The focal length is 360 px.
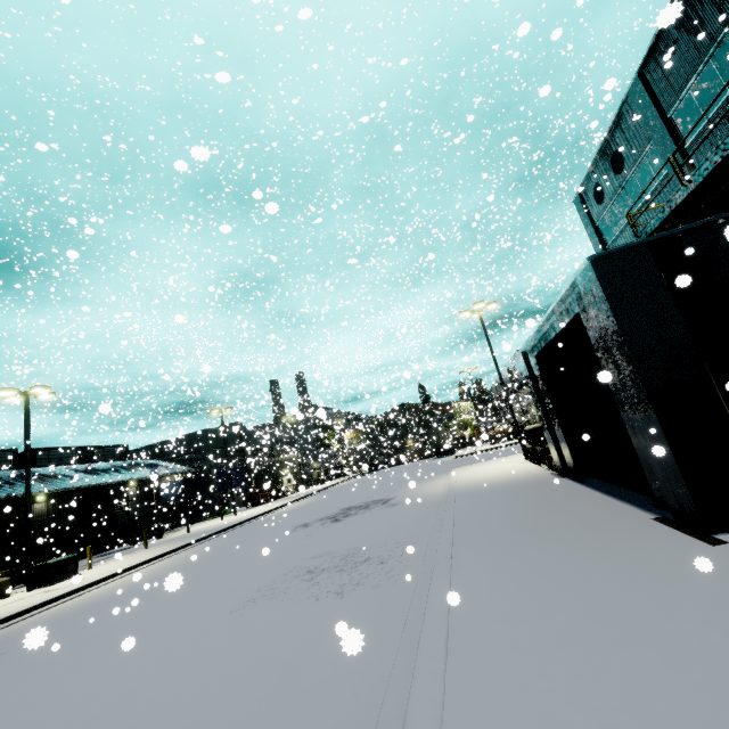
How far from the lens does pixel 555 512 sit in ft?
29.5

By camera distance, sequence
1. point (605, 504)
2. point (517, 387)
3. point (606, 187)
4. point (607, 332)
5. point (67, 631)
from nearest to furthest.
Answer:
point (607, 332) → point (605, 504) → point (67, 631) → point (606, 187) → point (517, 387)

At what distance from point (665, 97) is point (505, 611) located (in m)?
19.6

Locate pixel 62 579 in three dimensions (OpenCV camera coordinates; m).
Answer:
(-14.87, 10.56, 17.92)

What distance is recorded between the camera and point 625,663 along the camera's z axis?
3361 millimetres

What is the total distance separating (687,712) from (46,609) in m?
18.9

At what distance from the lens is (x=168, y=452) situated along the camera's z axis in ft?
148

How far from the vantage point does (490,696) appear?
3.37 metres

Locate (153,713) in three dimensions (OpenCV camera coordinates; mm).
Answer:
(-2874, 4748, 4957)

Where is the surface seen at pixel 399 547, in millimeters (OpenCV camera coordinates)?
(979, 5153, 10273)

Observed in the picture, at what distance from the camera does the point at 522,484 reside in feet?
45.2

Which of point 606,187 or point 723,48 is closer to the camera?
point 723,48

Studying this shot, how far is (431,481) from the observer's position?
24.8 meters

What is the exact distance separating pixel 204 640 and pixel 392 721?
5.08 meters

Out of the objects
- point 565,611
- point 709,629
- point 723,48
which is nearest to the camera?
point 709,629

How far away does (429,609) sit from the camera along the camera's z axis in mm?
5312

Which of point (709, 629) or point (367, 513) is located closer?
point (709, 629)

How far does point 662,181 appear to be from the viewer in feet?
52.2

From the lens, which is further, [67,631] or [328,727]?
[67,631]

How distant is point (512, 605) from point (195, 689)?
4714mm

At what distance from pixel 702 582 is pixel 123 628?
38.6ft

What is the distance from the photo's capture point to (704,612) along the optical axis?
3826 millimetres

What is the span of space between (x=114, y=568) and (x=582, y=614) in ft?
70.0
